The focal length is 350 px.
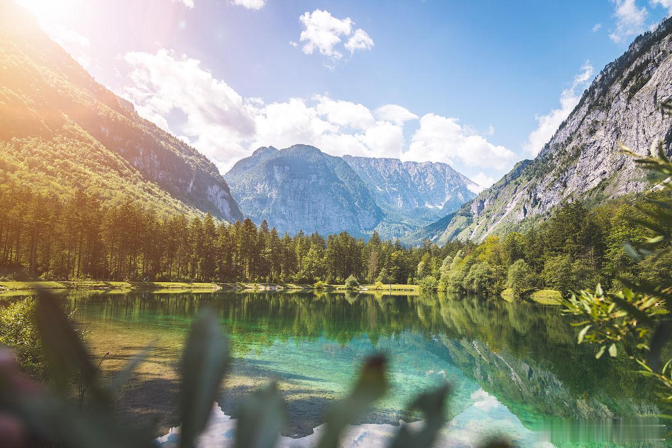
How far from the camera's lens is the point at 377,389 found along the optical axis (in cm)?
50

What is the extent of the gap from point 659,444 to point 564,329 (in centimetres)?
2311

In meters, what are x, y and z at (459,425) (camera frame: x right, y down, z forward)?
(4.07, 6.64, 11.67)

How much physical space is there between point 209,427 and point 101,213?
7598 centimetres

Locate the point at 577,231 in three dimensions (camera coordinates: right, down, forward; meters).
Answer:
(41.32, 1.30, 60.66)

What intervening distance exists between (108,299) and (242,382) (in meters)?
34.0

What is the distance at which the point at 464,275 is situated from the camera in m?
75.2

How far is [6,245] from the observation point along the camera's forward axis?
53156 millimetres

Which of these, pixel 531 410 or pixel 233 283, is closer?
pixel 531 410

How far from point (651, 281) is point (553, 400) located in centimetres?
1631

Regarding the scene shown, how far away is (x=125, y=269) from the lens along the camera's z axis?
7038 cm

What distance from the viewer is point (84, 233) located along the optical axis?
61.0 m

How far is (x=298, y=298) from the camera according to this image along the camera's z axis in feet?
191

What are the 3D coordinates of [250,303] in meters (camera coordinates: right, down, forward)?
(-10.85, 10.08, 44.69)

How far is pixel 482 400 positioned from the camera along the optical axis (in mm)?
14586

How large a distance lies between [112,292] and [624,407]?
5509 centimetres

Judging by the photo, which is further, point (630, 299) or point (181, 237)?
point (181, 237)

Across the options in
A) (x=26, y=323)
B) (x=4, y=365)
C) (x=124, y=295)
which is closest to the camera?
(x=4, y=365)

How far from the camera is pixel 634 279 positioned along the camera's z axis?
1.95 m

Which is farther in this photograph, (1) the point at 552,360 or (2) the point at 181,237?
(2) the point at 181,237

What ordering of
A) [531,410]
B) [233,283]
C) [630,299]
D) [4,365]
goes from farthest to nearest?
[233,283] > [531,410] > [630,299] > [4,365]

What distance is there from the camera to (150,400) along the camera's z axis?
36.5 feet

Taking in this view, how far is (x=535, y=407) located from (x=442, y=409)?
16.8 metres
